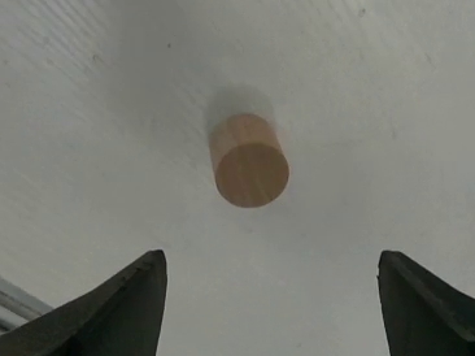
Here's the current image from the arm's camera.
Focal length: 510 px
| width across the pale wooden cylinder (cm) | 2.7 |
